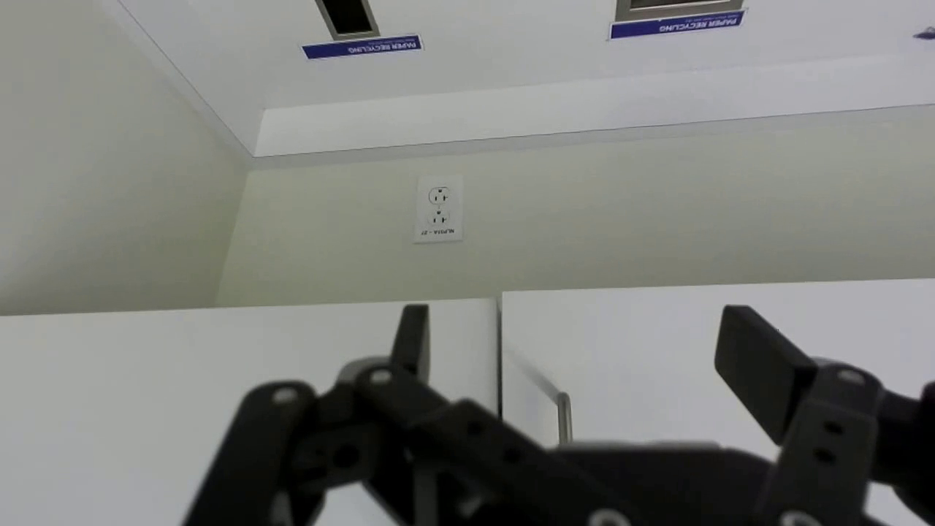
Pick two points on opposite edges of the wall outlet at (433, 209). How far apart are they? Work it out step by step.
Actual size: about 7.1 cm
Edge pixels: (416, 209), (462, 209)
Size in the image = 462 - 416 = 46 px
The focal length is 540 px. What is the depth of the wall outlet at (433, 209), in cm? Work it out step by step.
Depth = focal length * actual size / size in the image = 540 * 7.1 / 46 = 83.3 cm
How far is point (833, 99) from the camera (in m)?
0.790
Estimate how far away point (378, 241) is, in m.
0.813
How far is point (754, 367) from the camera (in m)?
0.139
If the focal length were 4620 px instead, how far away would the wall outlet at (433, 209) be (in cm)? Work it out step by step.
Depth = focal length * actual size / size in the image = 4620 * 7.1 / 46 = 713.1 cm
